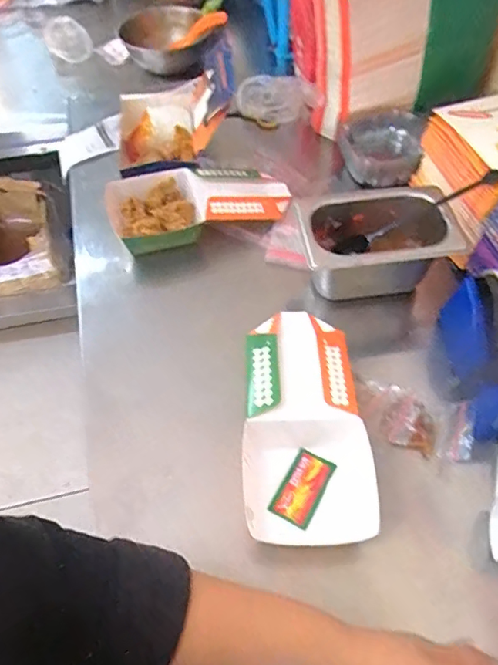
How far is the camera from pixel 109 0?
125.7 cm

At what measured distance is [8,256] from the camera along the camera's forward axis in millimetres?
1439

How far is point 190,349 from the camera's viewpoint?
1.931 ft

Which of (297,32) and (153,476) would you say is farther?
(297,32)

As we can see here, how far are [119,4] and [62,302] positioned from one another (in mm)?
826

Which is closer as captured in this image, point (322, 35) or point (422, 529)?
point (422, 529)

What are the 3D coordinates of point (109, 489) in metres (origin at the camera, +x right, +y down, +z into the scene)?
(-0.138, 0.155, 0.500)

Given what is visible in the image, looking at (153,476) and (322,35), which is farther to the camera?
(322,35)

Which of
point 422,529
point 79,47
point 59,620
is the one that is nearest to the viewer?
point 59,620

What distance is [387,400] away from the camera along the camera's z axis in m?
0.531

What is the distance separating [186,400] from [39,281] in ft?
3.714

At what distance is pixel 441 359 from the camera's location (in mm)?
590

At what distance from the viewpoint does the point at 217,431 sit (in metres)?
0.525

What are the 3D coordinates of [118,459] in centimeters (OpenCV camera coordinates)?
(-13.5, 13.1, 52.1)

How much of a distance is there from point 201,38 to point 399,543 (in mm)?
955

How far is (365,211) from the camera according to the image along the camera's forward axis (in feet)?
1.971

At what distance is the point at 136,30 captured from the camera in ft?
3.355

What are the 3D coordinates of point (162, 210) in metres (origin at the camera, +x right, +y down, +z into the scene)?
(-0.117, -0.165, 0.685)

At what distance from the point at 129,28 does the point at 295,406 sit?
2.994ft

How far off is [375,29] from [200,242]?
359mm

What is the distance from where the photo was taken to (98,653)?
288 millimetres

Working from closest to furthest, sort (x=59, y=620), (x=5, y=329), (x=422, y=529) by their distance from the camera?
(x=59, y=620)
(x=422, y=529)
(x=5, y=329)

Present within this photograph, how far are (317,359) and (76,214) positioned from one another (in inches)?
16.69
